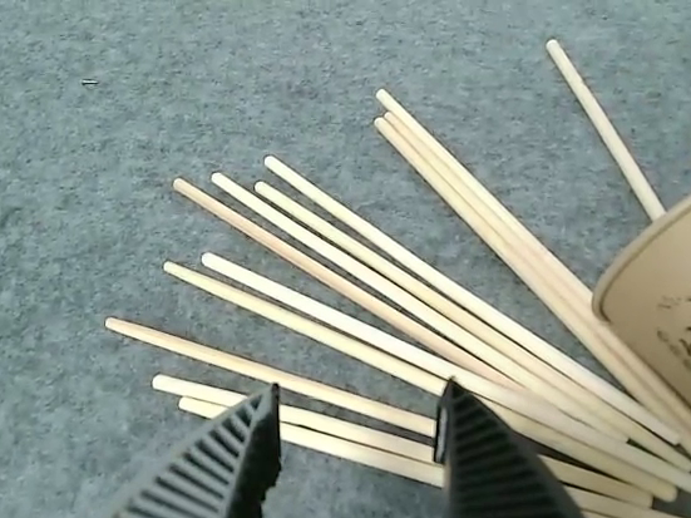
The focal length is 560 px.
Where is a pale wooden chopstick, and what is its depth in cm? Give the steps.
Location: (479, 307)
Edge pixels: (264, 161), (678, 441)
Size in pixels = sqrt((678 - 264)^2 + (441 - 161)^2) = 500 px
Real size: about 19.1 cm
Depth = focal length * real size / size in pixels = 560 * 19.1 / 500 = 21.4 cm
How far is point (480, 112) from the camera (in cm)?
26.0
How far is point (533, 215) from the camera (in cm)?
22.5
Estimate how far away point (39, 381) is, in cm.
21.0
